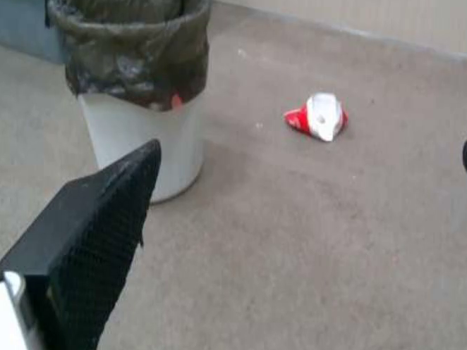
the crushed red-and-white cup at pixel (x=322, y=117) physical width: 10.9 cm
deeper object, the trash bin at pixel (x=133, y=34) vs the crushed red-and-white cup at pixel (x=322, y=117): the crushed red-and-white cup
